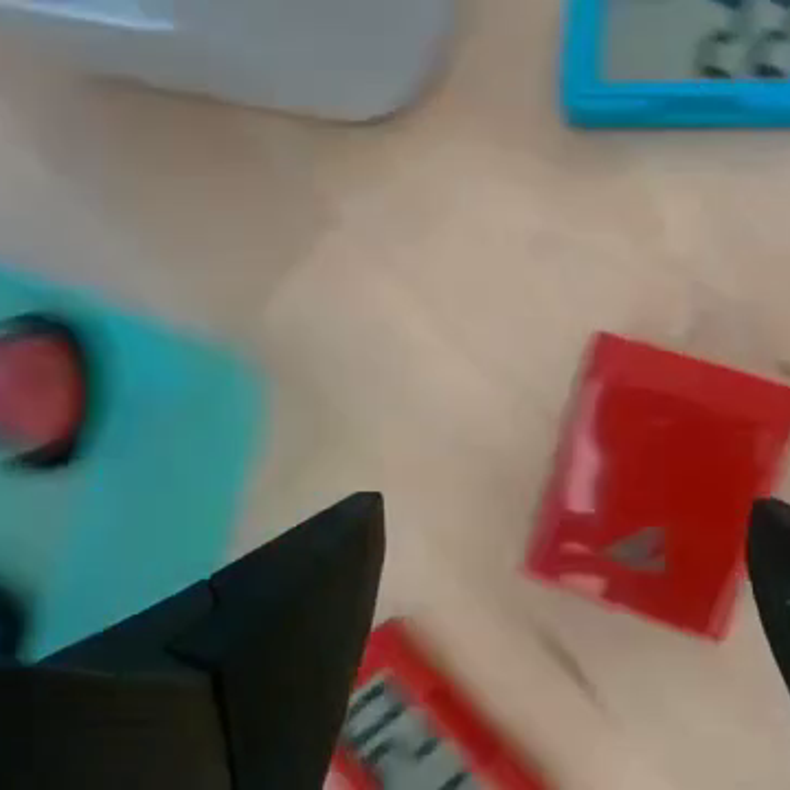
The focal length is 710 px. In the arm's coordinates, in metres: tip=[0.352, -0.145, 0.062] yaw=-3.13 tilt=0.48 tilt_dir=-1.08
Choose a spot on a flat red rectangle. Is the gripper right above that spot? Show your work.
Flat red rectangle: at (670, 483)
Where the gripper would land: (591, 506)
Gap right in the picture ≈ 0.017 m
Gap up in the picture ≈ 0.005 m
Picture right, in the arm's axes = (cos(yaw), sin(yaw)) = (cos(-3.13), sin(-3.13)) = (-1.000, -0.012)
Picture up, in the arm's axes = (-sin(yaw), cos(yaw)) = (0.012, -1.000)
Move = gap right × picture right + gap up × picture up = 0.017 × (-1.000, -0.012) + 0.005 × (0.012, -1.000) = (-0.017, -0.005) m
New position = tip + move = (0.352, -0.145) + (-0.017, -0.005) = (0.335, -0.150) m
Distance to move = √((-0.017)² + (-0.005)²) = 0.018 m
Lined up (within 0.02 m)? 0.018 < 0.02, so yes
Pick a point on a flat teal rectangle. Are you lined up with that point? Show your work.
Flat teal rectangle: at (165, 450)
Where the gripper would land: (591, 506)
Gap right in the picture ≈ -0.123 m
Gap up in the picture ≈ 0.013 m
Picture right, in the arm's axes = (cos(yaw), sin(yaw)) = (cos(-3.13), sin(-3.13)) = (-1.000, -0.012)
Picture up, in the arm's axes = (-sin(yaw), cos(yaw)) = (0.012, -1.000)
Move = gap right × picture right + gap up × picture up = -0.123 × (-1.000, -0.012) + 0.013 × (0.012, -1.000) = (0.123, -0.012) m
New position = tip + move = (0.352, -0.145) + (0.123, -0.012) = (0.475, -0.157) m
Distance to move = √(0.123² + (-0.012)²) = 0.124 m
Lined up (within 0.02 m)? 0.124 ≥ 0.02, so no
